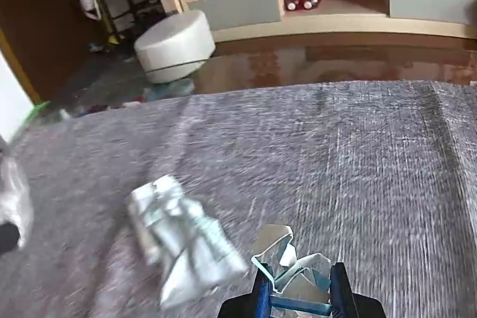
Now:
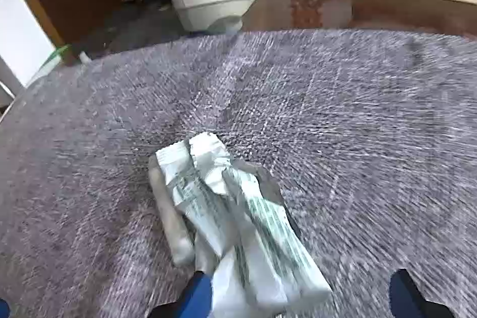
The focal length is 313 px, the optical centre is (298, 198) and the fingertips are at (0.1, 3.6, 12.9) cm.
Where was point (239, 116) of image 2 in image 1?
[190, 163]
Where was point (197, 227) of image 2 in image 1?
[162, 239]
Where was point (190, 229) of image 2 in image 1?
[158, 240]
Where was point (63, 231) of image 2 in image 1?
[63, 254]
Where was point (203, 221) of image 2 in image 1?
[167, 234]
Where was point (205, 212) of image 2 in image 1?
[168, 228]
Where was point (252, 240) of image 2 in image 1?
[196, 242]
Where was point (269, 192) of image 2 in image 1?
[209, 213]
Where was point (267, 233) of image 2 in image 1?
[205, 237]
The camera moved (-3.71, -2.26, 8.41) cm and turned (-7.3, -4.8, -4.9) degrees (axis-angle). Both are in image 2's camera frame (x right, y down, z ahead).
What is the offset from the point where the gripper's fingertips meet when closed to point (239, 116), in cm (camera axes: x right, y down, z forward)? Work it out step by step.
Match in image 1: (190, 163)
Lens distortion: too large to triangulate
Depth by eye ≈ 22.6 cm
Right of the camera ≈ -4.4 cm
Down from the camera ≈ -6.1 cm
Offset = (right, down, depth) - fingertips = (-4.4, -6.1, 22.6) - (0.1, 3.6, 12.9) = (-4.5, -9.7, 9.7) cm
Between the fingers? no
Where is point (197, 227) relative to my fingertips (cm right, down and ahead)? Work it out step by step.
Match in image 1: (162, 239)
Lens distortion: large, but it mostly cancels out here
Without the rotation = (162, 239) rotated by (7.3, 4.8, 4.9) degrees = (192, 188)
Disparity in y = 188 - 227 = -39 px
Pixels from centre = 188 - 198 = -10 px
Depth = (focal length × move down - pixels from centre × move ahead) / disparity = (313 × (-2.26) - (-10) × 8.41) / (-39) = (-707.38 - (-84.1)) / (-39) = -623.28 / (-39) = 16.0 cm
Right of the camera ≈ -5.4 cm
Down from the camera ≈ 1.6 cm
Offset = (right, down, depth) - fingertips = (-5.4, 1.6, 16.0) - (0.1, 3.6, 12.9) = (-5.5, -2.0, 3.1) cm
Between the fingers? no
